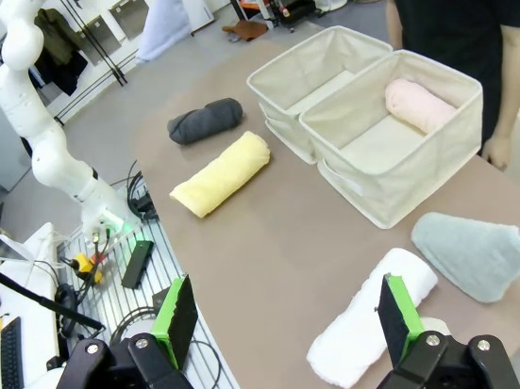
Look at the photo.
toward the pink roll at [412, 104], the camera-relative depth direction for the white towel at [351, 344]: farther
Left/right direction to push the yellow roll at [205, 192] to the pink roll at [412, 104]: right.
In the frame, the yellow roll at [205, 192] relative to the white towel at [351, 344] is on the left.
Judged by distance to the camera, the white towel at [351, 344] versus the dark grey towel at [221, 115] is closer.
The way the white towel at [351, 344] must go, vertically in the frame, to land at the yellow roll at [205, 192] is up.
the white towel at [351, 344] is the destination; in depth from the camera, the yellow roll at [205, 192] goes closer
